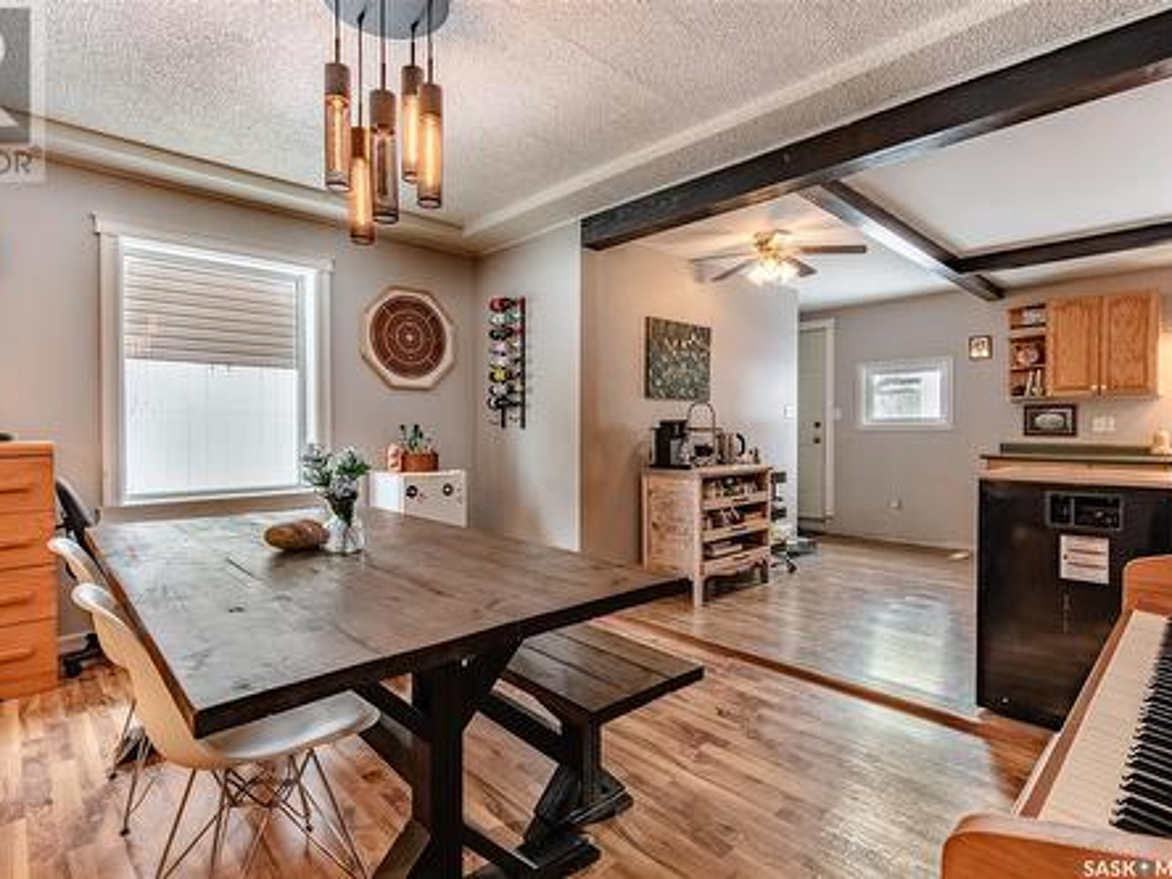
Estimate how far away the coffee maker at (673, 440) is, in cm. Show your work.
Edge pixels: (670, 419), (670, 468)
Physical size ≈ 33.5 cm
Size in pixels = 468 - 419 = 49 px
Focal length ≈ 620 px
Distance from the camera = focal length · physical size / size in pixels = 620 · 33.5 / 49 = 423.9 cm
